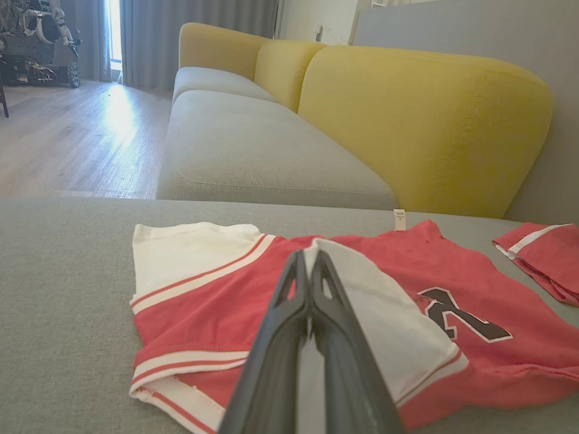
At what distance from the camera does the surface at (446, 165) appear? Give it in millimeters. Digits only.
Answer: 712
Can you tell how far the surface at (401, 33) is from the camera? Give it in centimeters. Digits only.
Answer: 136.7
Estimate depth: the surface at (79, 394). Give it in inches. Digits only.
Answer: 7.4
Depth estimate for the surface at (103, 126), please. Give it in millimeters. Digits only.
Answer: 1907
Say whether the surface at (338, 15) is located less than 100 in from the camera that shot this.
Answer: yes
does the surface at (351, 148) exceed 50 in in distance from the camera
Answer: no
